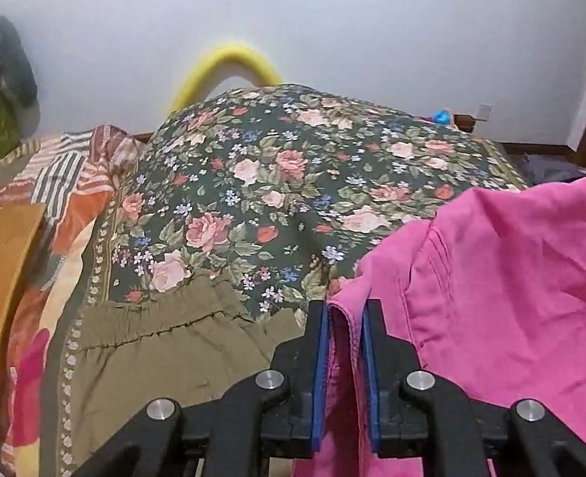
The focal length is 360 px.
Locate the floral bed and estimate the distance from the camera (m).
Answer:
(287, 173), 0.524 m

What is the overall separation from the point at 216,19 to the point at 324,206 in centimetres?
106.9

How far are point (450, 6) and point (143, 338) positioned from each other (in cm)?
162.2

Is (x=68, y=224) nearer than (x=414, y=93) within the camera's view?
Yes

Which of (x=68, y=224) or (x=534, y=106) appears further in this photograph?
(x=534, y=106)

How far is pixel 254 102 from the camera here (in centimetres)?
62.7

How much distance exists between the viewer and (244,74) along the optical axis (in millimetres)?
1286

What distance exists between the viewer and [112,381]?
261 mm

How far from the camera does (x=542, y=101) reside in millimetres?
1572

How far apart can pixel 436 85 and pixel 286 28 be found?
2.481 ft

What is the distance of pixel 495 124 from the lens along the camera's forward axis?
64.94 inches

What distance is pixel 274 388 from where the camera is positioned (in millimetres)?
76

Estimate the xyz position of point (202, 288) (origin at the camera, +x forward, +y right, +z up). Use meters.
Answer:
(0.332, -0.087, -0.047)

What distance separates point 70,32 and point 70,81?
0.204 meters

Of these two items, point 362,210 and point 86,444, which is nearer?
point 86,444

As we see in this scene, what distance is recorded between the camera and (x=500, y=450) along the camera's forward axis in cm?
5.7

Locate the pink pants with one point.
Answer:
(519,289)

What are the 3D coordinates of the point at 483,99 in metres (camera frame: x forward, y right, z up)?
(1.537, 0.958, 0.716)

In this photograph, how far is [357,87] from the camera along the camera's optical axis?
142.2cm
